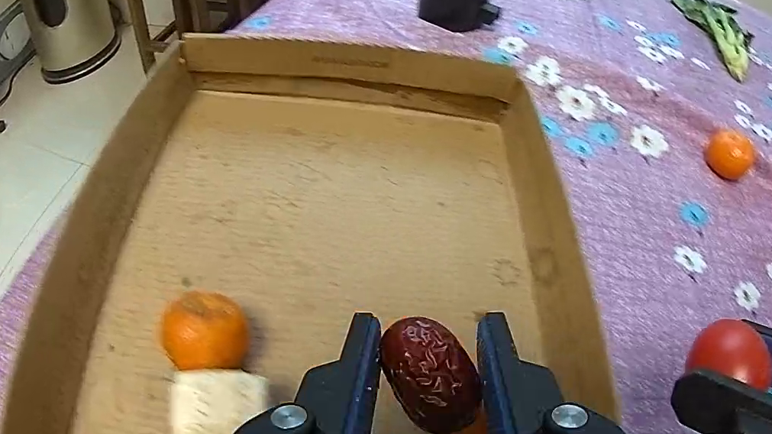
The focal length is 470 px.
Question: Would a hand coming straight in from the right edge of the frame pass the orange at x=206, y=330's horizontal position before reaching the wrinkled red date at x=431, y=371's?
Answer: no

Question: To stop the wrinkled red date from being pushed sideways into the large tomato at x=728, y=347, which side of the wrinkled red date should a stopper go on, right or left, as the camera sees it?
Answer: right

Question: Would sliding the orange at x=206, y=330 a little leftward in the image bring it nearer to the large tomato at x=728, y=347?
Answer: no

